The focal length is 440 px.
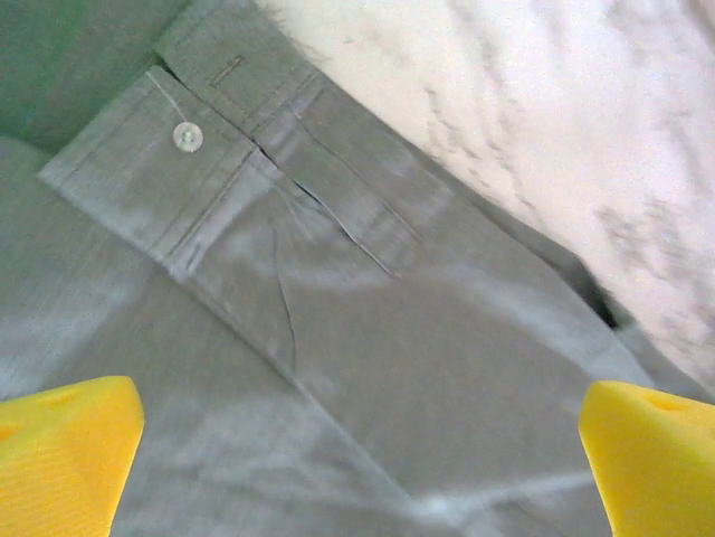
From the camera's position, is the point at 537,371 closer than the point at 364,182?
No

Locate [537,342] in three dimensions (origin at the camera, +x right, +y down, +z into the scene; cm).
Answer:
(11.9, 5.0, 28.4)

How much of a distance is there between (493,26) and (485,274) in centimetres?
14.2

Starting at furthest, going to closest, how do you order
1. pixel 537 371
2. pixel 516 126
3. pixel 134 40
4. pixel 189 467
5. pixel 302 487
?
1. pixel 537 371
2. pixel 516 126
3. pixel 302 487
4. pixel 189 467
5. pixel 134 40

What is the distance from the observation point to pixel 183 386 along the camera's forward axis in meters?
0.197

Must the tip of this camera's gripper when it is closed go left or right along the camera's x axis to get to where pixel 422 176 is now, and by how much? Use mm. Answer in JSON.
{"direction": "right", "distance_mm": 35}

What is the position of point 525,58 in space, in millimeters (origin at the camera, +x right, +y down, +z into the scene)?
(101, -124, 259)

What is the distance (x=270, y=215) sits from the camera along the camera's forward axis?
8.09 inches

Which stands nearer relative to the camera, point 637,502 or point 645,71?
point 637,502

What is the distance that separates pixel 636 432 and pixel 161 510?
7.95 inches

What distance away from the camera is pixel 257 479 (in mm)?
216

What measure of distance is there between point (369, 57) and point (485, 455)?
23.6 cm

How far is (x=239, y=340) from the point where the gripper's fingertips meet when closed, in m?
0.124

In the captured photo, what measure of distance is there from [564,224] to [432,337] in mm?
120

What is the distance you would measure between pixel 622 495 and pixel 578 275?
23.7 cm

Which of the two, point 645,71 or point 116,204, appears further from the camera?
point 645,71

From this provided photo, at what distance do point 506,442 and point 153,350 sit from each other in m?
0.214

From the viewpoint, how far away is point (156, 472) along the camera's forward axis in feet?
0.643

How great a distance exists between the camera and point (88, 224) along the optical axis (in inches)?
6.91

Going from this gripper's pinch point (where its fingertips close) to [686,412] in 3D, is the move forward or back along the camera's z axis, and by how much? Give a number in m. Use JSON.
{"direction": "back", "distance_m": 0.020}

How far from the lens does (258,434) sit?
0.214m

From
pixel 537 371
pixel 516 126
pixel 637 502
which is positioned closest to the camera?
pixel 637 502

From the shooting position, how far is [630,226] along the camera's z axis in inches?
12.32

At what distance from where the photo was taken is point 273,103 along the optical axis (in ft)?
0.657

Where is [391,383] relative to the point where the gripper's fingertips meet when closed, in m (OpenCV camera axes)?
(0.019, 0.035, 0.147)

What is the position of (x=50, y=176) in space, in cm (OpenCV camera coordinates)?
(-11.9, -3.5, 16.9)

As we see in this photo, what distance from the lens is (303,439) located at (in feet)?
0.735
